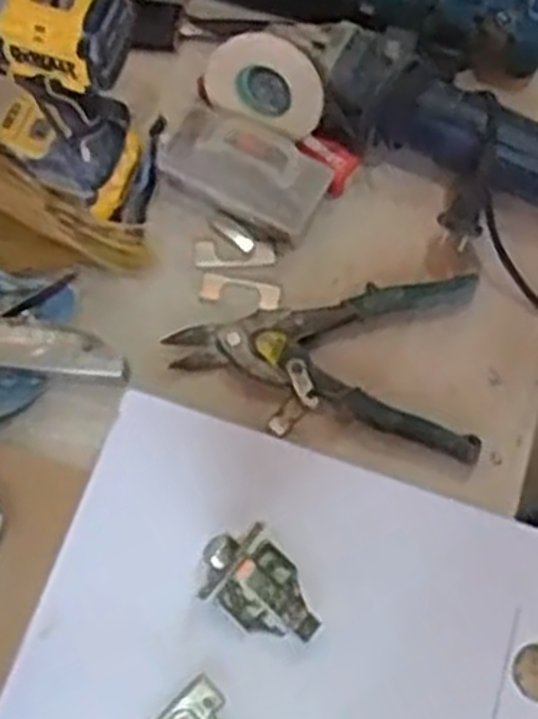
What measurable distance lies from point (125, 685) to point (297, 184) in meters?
0.373

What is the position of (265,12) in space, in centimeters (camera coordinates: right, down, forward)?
(-0.3, -30.2, 90.0)

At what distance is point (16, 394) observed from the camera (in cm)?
79.2

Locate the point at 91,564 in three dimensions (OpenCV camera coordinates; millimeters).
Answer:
(-118, 135, 714)

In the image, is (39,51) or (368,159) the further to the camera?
(368,159)

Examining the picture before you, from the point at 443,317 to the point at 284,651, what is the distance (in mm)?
270

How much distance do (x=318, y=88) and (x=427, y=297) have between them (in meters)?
0.183

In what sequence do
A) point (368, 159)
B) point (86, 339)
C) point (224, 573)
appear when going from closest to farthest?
point (224, 573) < point (86, 339) < point (368, 159)

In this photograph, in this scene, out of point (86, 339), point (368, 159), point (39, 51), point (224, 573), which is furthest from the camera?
point (368, 159)

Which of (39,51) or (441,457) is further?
(441,457)

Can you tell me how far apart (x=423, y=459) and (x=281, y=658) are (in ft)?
0.581

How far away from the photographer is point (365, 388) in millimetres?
791

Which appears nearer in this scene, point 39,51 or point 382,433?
point 39,51

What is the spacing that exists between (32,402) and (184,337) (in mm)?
122

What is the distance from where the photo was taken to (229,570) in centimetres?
70.1

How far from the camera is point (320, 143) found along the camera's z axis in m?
0.828

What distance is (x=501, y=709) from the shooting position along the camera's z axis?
0.710 m

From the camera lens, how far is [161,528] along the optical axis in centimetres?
72.1

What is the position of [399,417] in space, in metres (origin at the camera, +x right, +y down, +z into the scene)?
(0.093, 0.040, 0.770)

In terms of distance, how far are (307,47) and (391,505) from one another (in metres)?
0.353

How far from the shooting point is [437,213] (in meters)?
0.845

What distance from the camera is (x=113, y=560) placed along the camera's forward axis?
0.715 meters

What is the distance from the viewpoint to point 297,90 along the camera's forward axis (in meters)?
0.811
